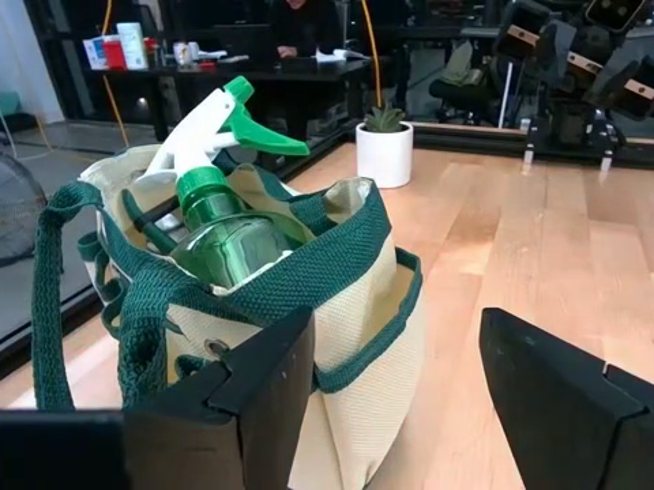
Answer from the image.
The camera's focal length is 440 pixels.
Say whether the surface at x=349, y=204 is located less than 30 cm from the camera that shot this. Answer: yes
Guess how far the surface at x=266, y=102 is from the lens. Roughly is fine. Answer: about 267 cm
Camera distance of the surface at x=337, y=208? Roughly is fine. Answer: about 21 cm
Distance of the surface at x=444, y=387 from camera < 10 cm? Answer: no
